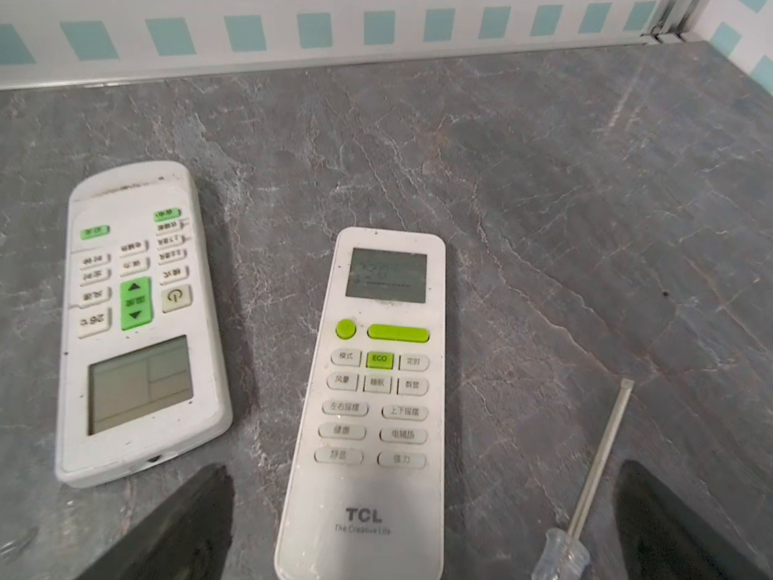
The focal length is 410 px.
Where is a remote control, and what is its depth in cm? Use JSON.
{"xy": [360, 538], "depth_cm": 14.1}
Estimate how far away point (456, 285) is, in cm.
21.6
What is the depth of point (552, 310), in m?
0.213
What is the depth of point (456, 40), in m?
0.421
